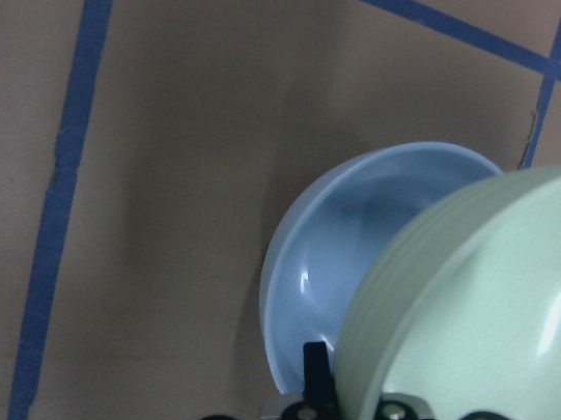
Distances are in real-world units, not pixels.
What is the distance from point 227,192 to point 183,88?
50mm

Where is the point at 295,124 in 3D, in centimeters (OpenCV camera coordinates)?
(0.7, -4.0, 22.7)

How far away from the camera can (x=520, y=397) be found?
163mm

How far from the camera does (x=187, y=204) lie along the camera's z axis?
0.22 meters

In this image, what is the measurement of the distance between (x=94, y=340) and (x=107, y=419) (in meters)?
0.04

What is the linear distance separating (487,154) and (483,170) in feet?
0.26

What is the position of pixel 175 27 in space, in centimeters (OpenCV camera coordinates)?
(-4.3, -7.6, 20.0)

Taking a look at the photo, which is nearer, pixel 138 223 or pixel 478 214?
pixel 478 214

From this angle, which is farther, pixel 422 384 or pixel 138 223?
pixel 138 223

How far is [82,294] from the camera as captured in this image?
0.692ft

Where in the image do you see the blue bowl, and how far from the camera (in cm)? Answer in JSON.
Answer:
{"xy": [347, 273], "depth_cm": 23.9}

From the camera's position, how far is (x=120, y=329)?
8.66 inches

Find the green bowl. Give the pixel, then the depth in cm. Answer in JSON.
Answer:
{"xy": [503, 304], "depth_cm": 15.8}

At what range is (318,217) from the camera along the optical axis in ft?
0.73

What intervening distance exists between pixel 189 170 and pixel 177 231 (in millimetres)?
28

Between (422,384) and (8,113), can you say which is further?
(8,113)

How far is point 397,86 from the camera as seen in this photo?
0.24 m

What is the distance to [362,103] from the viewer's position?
0.776 ft

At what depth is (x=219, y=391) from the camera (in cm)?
24.4
